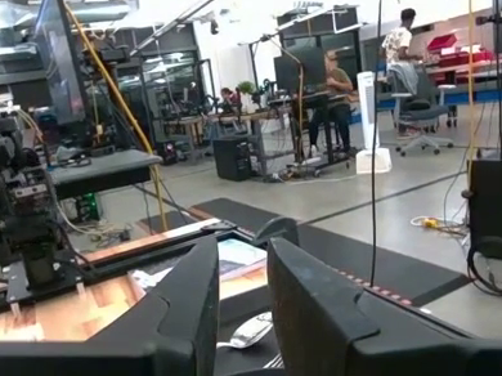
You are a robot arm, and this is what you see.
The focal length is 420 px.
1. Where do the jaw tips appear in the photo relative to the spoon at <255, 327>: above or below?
Above
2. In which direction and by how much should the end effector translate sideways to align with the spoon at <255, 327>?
5 cm to the right
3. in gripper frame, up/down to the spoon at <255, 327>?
30 cm down
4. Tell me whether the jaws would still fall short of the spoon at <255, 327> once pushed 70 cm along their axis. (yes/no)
No
